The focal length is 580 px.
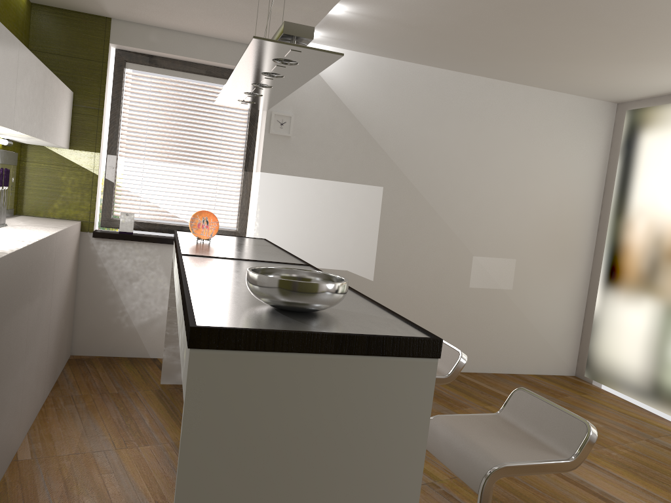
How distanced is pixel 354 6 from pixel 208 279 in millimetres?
2472

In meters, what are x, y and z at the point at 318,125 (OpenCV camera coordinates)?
(-0.14, -1.06, 4.90)

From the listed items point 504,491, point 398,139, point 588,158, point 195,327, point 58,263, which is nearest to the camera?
point 195,327

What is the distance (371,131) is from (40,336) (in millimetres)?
3041

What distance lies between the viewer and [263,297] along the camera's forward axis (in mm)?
1658

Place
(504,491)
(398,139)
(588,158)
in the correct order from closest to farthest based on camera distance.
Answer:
(504,491) < (398,139) < (588,158)

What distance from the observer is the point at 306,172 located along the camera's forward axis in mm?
4922

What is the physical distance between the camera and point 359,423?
59.9 inches

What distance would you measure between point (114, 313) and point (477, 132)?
353 centimetres

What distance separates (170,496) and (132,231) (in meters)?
2.51

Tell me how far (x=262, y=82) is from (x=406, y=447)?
1839 mm

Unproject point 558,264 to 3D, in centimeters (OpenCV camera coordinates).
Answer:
(220, 13, 572)

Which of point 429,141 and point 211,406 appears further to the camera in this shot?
point 429,141

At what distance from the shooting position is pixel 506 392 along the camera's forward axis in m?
5.06

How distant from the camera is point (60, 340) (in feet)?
13.4

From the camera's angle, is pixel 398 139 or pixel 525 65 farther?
pixel 398 139

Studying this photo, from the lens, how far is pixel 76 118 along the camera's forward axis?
177 inches

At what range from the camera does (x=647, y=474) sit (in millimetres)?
3656

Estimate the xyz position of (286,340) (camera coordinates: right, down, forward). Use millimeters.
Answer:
(-122, 220, 1437)

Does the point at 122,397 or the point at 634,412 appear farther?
the point at 634,412

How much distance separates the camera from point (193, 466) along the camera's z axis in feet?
4.63

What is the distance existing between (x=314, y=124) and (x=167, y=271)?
5.69 feet

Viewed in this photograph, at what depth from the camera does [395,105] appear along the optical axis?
5.07 metres
